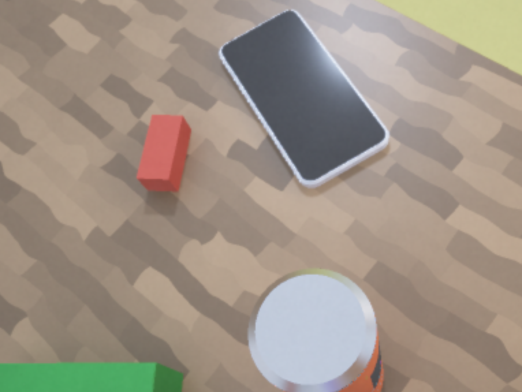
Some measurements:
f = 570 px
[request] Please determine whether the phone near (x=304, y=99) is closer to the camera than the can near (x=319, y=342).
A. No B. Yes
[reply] A.
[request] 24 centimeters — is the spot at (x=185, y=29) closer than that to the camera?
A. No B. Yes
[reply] A.
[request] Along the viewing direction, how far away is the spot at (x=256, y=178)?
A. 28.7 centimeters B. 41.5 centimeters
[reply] B.
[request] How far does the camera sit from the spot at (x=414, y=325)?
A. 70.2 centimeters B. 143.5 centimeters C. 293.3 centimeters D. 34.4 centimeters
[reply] D.
